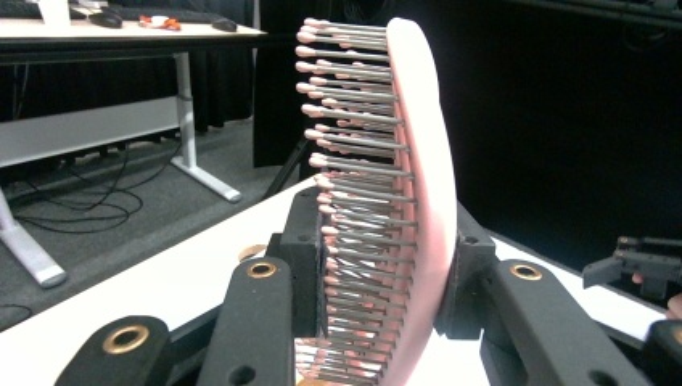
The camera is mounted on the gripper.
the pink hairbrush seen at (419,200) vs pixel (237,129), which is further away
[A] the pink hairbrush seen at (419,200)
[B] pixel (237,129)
B
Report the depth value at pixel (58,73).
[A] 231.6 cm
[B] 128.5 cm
B
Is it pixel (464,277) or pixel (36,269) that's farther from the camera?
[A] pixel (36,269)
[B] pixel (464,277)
A
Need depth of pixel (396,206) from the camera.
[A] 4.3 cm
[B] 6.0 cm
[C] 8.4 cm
C
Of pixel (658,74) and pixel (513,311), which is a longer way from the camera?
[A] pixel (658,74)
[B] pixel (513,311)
A
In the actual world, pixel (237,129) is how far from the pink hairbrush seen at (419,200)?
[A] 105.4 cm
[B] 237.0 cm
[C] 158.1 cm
B
